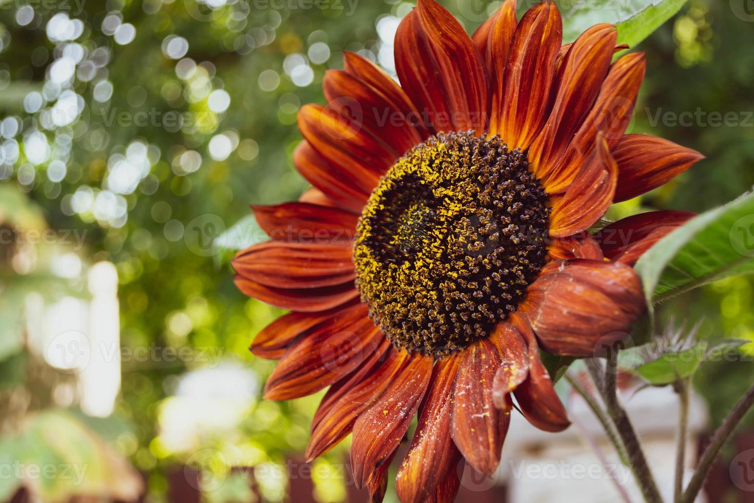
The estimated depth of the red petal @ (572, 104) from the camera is 9.4 inches.
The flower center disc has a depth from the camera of 10.5 inches.
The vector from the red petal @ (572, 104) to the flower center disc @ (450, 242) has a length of 2.1 inches.
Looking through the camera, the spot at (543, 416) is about 8.3 inches away.
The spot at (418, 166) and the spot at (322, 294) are 2.1 inches apart.
